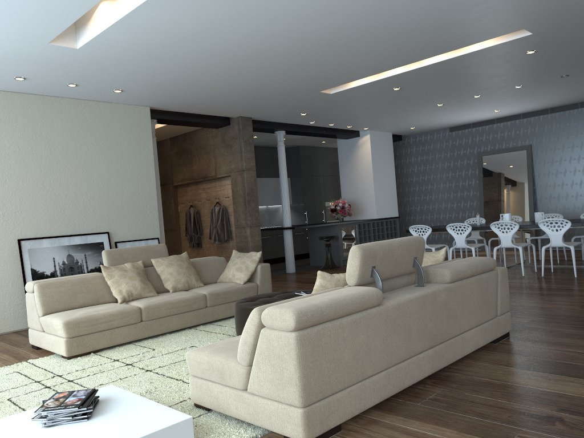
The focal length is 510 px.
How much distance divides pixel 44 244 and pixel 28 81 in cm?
204

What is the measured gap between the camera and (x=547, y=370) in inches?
132

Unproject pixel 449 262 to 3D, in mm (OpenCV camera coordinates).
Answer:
(1227, 340, 3936)

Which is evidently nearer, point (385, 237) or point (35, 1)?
point (35, 1)

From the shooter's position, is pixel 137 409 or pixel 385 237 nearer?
pixel 137 409

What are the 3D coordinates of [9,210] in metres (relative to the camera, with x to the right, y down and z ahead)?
(-3.51, -0.10, 6.28)

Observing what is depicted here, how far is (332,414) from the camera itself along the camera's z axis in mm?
2603

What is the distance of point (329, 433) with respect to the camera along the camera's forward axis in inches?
103

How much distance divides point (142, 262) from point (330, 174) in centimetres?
893

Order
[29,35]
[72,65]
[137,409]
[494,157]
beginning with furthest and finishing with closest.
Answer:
1. [494,157]
2. [72,65]
3. [29,35]
4. [137,409]

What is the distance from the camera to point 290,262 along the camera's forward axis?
405 inches

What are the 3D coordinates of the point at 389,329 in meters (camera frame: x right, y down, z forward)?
(0.58, 0.66, 3.00)

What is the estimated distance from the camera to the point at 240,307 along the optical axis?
15.4 ft

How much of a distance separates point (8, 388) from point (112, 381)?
80 cm

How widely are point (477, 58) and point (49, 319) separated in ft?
19.2

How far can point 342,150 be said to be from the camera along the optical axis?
12334mm

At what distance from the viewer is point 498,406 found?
2839 millimetres

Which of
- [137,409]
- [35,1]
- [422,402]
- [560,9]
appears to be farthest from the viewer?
[560,9]

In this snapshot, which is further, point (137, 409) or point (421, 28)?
point (421, 28)

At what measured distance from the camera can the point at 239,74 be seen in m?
6.43

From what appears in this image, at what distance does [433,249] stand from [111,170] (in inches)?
207

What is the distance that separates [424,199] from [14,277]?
9566mm

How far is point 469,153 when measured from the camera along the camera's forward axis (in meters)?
12.0
